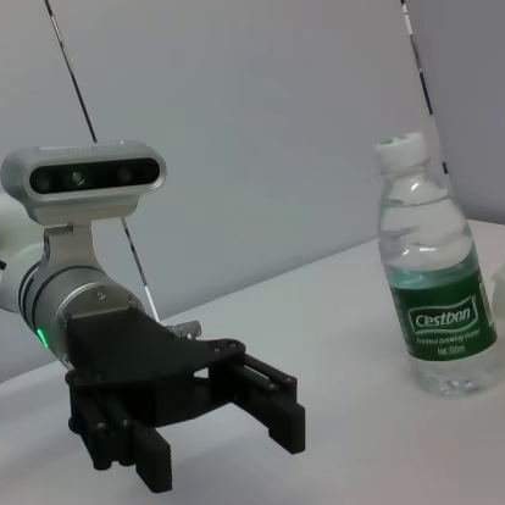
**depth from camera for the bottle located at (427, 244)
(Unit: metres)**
0.481 metres

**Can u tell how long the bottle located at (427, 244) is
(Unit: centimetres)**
18.0 centimetres

